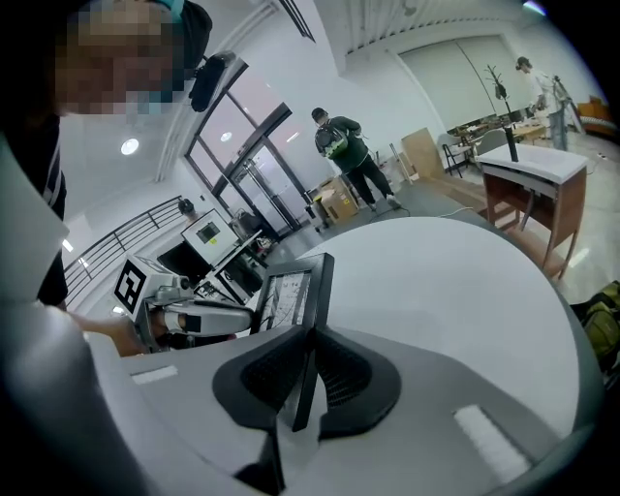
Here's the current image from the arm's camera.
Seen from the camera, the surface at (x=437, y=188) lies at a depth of 4.9 feet.
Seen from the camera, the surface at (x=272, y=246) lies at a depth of 13.9 feet.
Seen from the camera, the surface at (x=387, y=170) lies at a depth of 6.8 feet.
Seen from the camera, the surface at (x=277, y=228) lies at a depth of 14.0 feet.
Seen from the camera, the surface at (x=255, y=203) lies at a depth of 13.1 feet.
